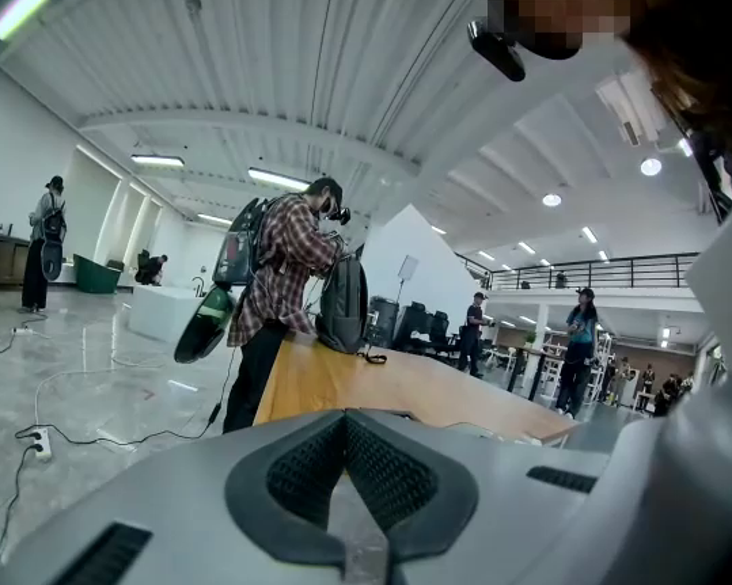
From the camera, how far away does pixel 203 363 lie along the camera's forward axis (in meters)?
1.78

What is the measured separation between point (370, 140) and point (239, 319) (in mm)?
2572

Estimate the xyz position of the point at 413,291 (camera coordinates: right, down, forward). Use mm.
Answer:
(972, -34, 4174)

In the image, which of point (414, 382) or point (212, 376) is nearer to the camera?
point (414, 382)

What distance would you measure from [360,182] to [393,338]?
286.5cm

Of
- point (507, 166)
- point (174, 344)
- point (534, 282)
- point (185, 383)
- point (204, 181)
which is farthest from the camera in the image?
point (534, 282)

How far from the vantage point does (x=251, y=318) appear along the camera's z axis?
70.8 centimetres

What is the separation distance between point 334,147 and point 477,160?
6.932 feet

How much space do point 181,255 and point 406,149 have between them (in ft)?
19.66

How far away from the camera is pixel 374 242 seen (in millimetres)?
3883

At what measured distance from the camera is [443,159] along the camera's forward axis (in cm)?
203.1

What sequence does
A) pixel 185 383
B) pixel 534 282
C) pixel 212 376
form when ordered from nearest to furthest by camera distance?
pixel 185 383 < pixel 212 376 < pixel 534 282

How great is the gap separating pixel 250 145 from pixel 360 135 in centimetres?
168.1

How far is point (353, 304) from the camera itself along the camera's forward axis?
2.748ft

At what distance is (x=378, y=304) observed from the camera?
12.512 feet

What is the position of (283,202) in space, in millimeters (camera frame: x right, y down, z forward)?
(-331, -374, 771)

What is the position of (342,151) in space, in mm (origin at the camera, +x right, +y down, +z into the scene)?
(-245, -1711, 2232)

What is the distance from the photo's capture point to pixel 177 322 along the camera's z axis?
82.52 inches

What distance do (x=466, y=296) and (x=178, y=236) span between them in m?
7.83

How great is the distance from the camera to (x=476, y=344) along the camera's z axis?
3550mm

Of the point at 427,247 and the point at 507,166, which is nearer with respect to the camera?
the point at 507,166

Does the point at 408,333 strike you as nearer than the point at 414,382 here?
No

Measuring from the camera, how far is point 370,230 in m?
3.92
